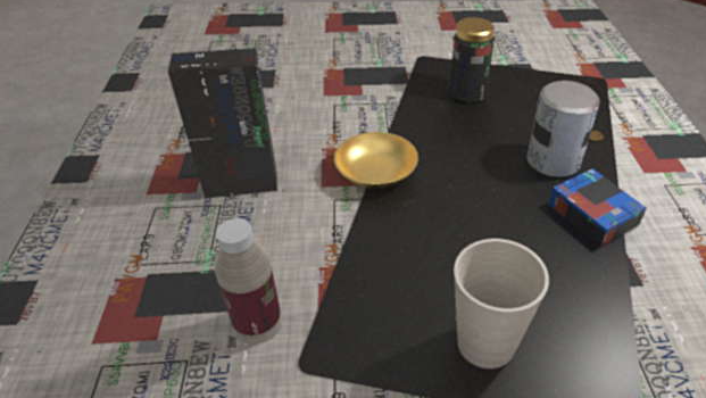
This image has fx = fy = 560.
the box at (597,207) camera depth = 65.4cm
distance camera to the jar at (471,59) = 82.7cm
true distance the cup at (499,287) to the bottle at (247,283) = 24.1cm
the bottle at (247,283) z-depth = 51.4cm
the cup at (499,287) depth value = 54.6cm
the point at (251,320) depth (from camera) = 54.9cm
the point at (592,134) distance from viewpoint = 80.6cm
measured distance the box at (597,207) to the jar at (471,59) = 30.2cm
